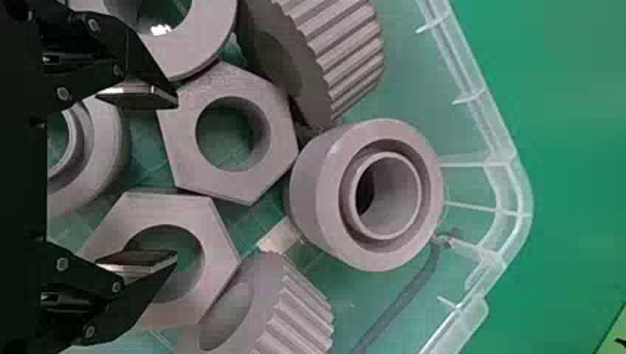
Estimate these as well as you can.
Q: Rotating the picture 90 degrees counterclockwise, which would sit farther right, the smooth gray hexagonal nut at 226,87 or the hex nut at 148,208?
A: The hex nut.
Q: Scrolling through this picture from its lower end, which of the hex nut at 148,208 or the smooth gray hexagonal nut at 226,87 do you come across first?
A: The hex nut.
